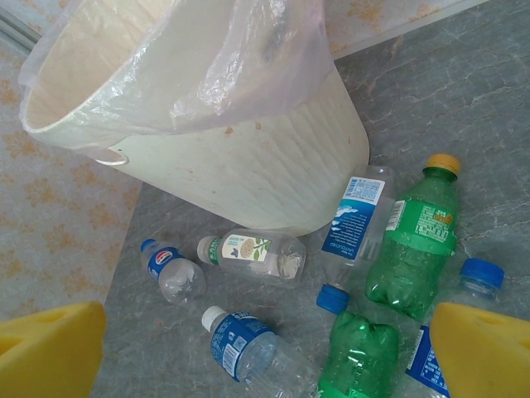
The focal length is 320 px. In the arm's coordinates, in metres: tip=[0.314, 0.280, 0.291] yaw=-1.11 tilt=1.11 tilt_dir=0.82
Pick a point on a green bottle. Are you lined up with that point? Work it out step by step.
Green bottle: pixel (420, 238)
Where the gripper would land if lowered straight down: (447, 366)
Gap right in the picture ≈ 0.013 m, after correcting for the viewing angle (in raw pixels, the point is left of the landing spot)
Gap up in the picture ≈ 0.098 m
Picture right, in the arm's axes = (cos(yaw), sin(yaw)) = (cos(-1.11), sin(-1.11)) = (0.445, -0.896)
Picture up, in the arm's axes = (-sin(yaw), cos(yaw)) = (0.896, 0.445)
Move = gap right × picture right + gap up × picture up = 0.013 × (0.445, -0.896) + 0.098 × (0.896, 0.445) = (0.094, 0.032) m
Goal = tip + move = (0.314, 0.280) + (0.094, 0.032) = (0.408, 0.312) m
Length of the move = √(0.094² + 0.032²) = 0.099 m
Lined up (within 0.02 m)? 0.099 ≥ 0.02, so no
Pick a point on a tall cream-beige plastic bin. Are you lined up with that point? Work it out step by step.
Tall cream-beige plastic bin: pixel (273, 172)
Where the gripper would land if lowered straight down: (447, 366)
Gap right in the picture ≈ -0.080 m
Gap up in the picture ≈ 0.155 m
Picture right, in the arm's axes = (cos(yaw), sin(yaw)) = (cos(-1.11), sin(-1.11)) = (0.445, -0.896)
Picture up, in the arm's axes = (-sin(yaw), cos(yaw)) = (0.896, 0.445)
Move = gap right × picture right + gap up × picture up = -0.080 × (0.445, -0.896) + 0.155 × (0.896, 0.445) = (0.103, 0.141) m
Goal = tip + move = (0.314, 0.280) + (0.103, 0.141) = (0.417, 0.421) m
Length of the move = √(0.103² + 0.141²) = 0.175 m
Lined up (within 0.02 m)? 0.175 ≥ 0.02, so no
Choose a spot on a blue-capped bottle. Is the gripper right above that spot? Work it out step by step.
Blue-capped bottle: pixel (179, 277)
Where the gripper would land if lowered straight down: (447, 366)
Gap right in the picture ≈ -0.298 m
Gap up in the picture ≈ 0.117 m
Picture right, in the arm's axes = (cos(yaw), sin(yaw)) = (cos(-1.11), sin(-1.11)) = (0.445, -0.896)
Picture up, in the arm's axes = (-sin(yaw), cos(yaw)) = (0.896, 0.445)
Move = gap right × picture right + gap up × picture up = -0.298 × (0.445, -0.896) + 0.117 × (0.896, 0.445) = (-0.028, 0.319) m
Goal = tip + move = (0.314, 0.280) + (-0.028, 0.319) = (0.286, 0.599) m
Length of the move = √((-0.028)² + 0.319²) = 0.320 m
Lined up (within 0.02 m)? 0.320 ≥ 0.02, so no
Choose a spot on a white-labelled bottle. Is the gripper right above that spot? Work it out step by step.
White-labelled bottle: pixel (266, 256)
Where the gripper would land if lowered straight down: (447, 366)
Gap right in the picture ≈ -0.147 m
Gap up in the picture ≈ 0.112 m
Picture right, in the arm's axes = (cos(yaw), sin(yaw)) = (cos(-1.11), sin(-1.11)) = (0.445, -0.896)
Picture up, in the arm's axes = (-sin(yaw), cos(yaw)) = (0.896, 0.445)
Move = gap right × picture right + gap up × picture up = -0.147 × (0.445, -0.896) + 0.112 × (0.896, 0.445) = (0.035, 0.182) m
Goal = tip + move = (0.314, 0.280) + (0.035, 0.182) = (0.349, 0.462) m
Length of the move = √(0.035² + 0.182²) = 0.185 m
Lined up (within 0.02 m)? 0.185 ≥ 0.02, so no
